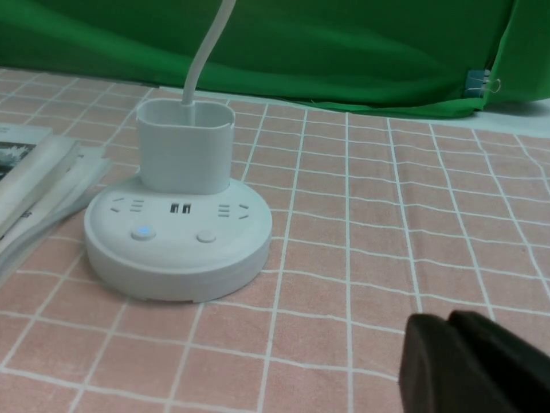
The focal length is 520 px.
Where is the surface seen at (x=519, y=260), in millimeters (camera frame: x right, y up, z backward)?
(189, -42, -411)

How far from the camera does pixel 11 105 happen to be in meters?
0.551

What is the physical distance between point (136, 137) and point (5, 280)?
22.2 centimetres

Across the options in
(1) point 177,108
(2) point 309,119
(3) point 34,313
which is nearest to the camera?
(3) point 34,313

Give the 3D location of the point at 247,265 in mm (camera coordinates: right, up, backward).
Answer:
(-19, -39, -346)

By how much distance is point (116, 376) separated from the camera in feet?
0.931

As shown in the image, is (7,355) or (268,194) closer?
(7,355)

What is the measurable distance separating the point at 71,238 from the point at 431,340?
330 mm

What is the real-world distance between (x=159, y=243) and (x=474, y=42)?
18.61 inches

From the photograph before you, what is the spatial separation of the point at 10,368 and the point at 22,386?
15 millimetres

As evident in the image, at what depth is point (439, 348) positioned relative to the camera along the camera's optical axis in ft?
0.314

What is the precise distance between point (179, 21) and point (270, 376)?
18.58 inches

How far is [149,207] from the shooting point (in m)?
0.370

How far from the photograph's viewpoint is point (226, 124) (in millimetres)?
385

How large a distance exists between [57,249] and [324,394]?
0.211 meters

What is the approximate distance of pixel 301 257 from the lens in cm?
38.7

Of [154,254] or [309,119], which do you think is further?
[309,119]

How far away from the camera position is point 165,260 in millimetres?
326

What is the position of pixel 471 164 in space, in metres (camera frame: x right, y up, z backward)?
(0.200, 0.043, -0.541)

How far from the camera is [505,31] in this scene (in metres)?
0.615

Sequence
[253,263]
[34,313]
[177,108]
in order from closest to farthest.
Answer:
1. [34,313]
2. [253,263]
3. [177,108]

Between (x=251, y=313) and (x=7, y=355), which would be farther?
(x=251, y=313)

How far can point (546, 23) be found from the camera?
61.1 centimetres
